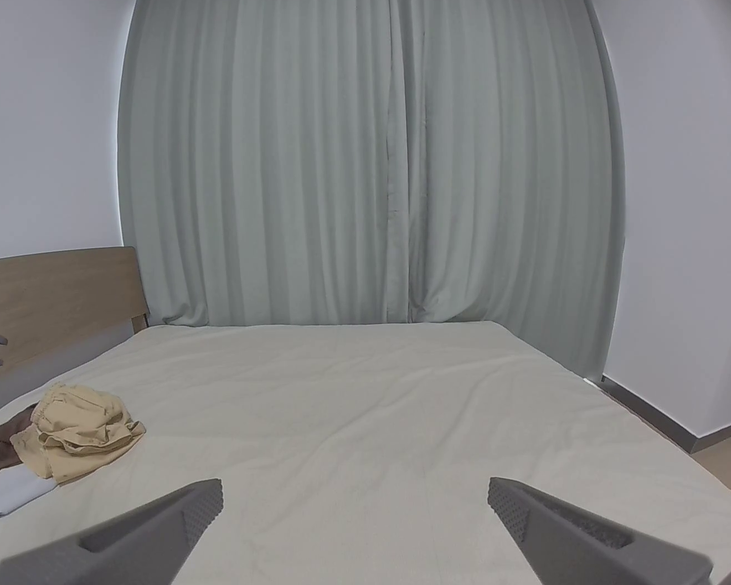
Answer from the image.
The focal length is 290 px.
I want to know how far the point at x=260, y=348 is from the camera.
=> 3.6 feet
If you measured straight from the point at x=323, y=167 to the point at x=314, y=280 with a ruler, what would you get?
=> 1.8 feet
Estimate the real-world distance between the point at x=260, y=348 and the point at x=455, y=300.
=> 3.2 feet
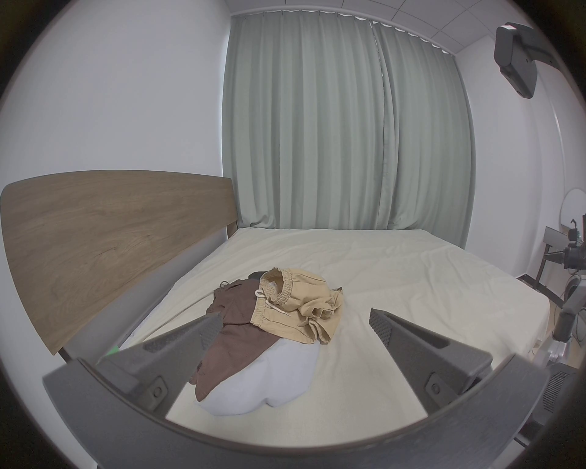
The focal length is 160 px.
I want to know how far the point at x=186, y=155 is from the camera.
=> 2.7 feet
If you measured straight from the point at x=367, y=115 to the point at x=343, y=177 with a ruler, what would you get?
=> 2.1 feet
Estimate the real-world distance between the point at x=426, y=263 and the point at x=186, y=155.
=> 5.2 feet
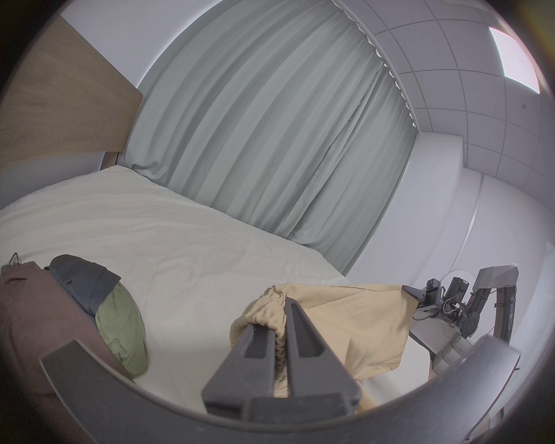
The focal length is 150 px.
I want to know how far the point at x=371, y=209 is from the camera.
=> 5.7 feet
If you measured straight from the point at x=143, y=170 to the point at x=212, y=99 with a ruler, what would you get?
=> 2.1 feet
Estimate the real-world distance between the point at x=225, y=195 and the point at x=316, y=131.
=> 3.1 feet
